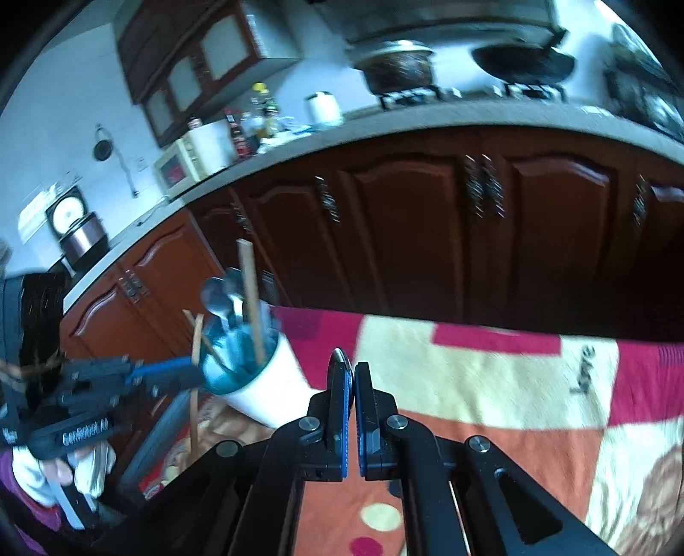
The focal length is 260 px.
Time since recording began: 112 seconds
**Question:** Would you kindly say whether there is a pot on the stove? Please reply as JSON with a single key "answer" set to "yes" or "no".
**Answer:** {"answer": "yes"}

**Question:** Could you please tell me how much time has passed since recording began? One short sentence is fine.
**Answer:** 112 seconds have passed since recording began.

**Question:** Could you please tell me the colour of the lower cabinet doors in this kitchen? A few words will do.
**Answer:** Dark reddish brown

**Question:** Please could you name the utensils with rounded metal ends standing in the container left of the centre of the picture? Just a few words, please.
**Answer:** Metal spoons

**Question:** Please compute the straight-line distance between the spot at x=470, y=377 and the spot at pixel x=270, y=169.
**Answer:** approx. 75.0 cm

